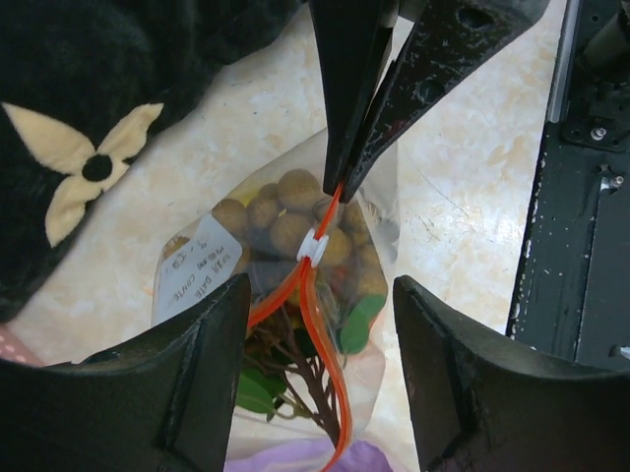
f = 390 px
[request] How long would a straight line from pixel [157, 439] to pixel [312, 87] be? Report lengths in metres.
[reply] 0.407 metres
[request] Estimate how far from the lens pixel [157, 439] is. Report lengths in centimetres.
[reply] 6.9 centimetres
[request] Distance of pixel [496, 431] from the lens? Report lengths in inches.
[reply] 2.5 inches
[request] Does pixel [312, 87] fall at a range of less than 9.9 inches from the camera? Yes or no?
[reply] no
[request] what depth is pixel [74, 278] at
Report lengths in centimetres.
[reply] 38.6 centimetres
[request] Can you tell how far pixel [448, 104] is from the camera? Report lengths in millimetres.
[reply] 417 millimetres
